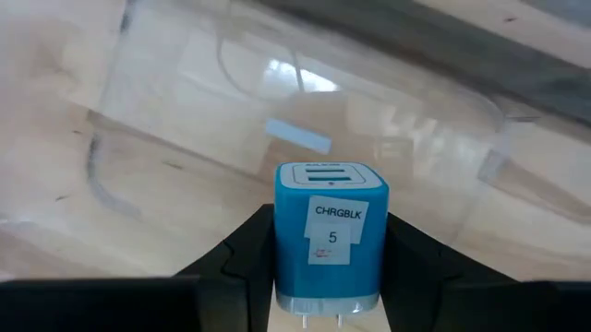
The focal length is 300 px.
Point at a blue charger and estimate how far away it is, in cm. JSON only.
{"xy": [331, 194], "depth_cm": 7.8}
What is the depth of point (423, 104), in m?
0.166
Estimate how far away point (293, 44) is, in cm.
16.6
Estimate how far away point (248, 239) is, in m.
0.077
